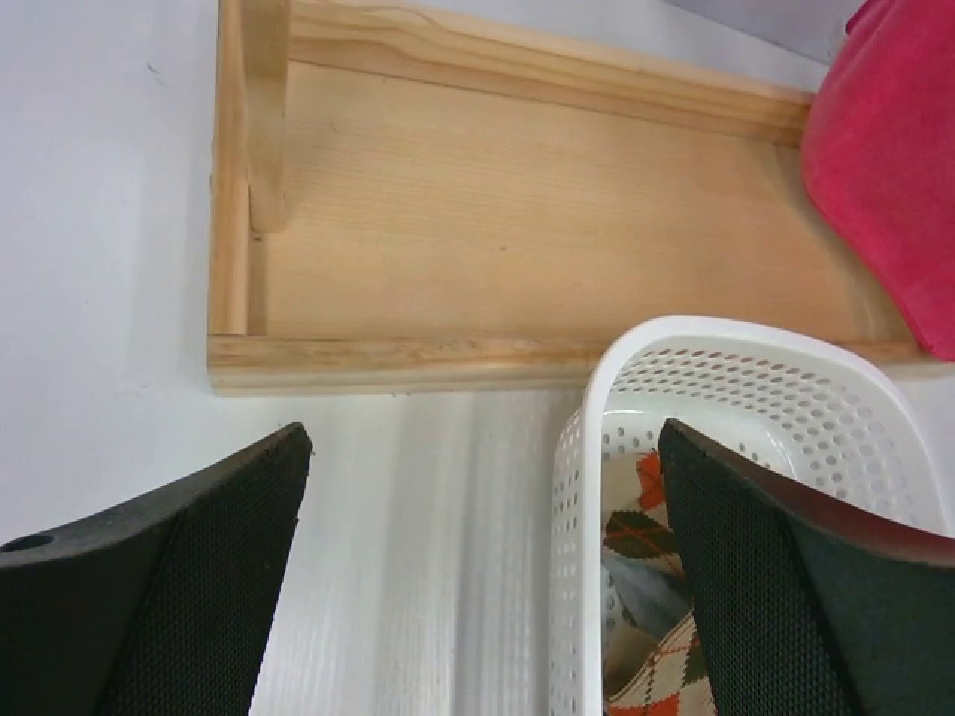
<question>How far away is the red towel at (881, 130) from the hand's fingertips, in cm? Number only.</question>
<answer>43.9</answer>
